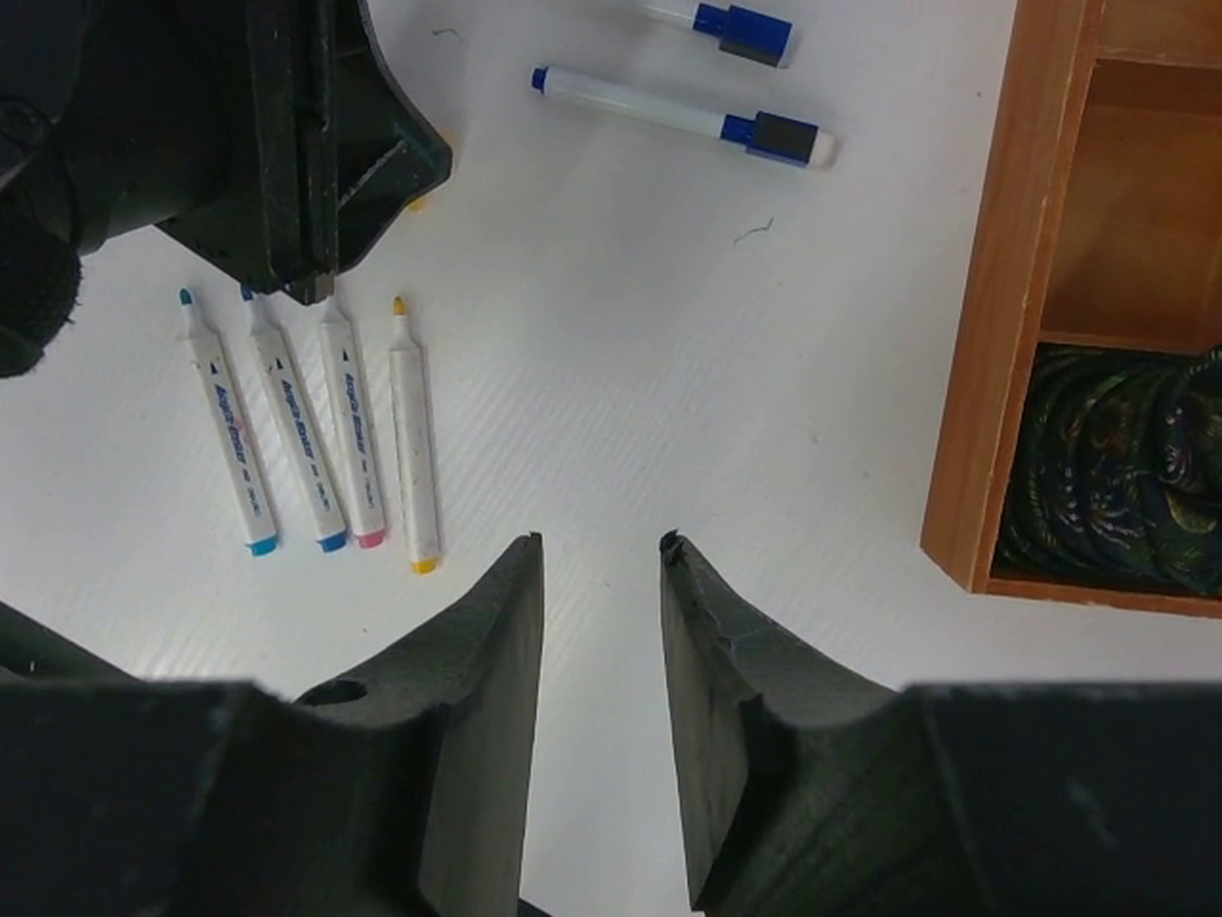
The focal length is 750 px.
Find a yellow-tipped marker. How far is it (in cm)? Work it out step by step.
Pixel: (413, 434)
Opposite edges: (401, 296), (426, 574)
Apparent size = sqrt((426 - 401)^2 + (574 - 296)^2) = 279 px
True size ≈ 11.2 cm
Depth = focal length * true size / apparent size = 750 * 11.2 / 279 = 30.1 cm
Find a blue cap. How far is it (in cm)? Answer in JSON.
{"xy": [757, 37], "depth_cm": 25.6}
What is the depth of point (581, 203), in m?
0.28
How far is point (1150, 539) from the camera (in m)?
0.23
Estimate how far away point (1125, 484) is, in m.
0.23
